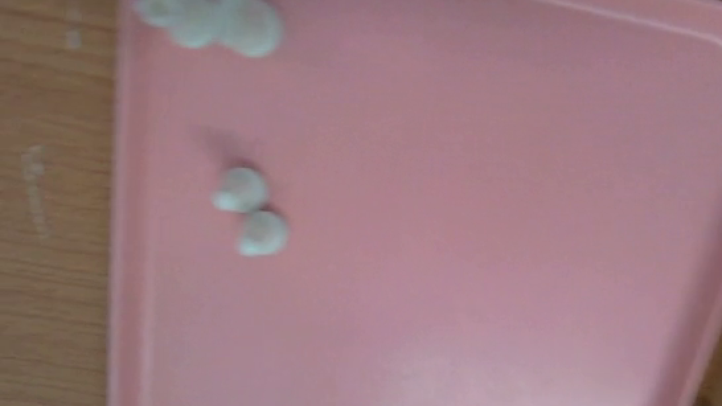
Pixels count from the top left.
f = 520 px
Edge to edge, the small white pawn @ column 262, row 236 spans 1.5 cm.
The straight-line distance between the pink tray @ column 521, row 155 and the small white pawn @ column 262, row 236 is 9.5 cm.
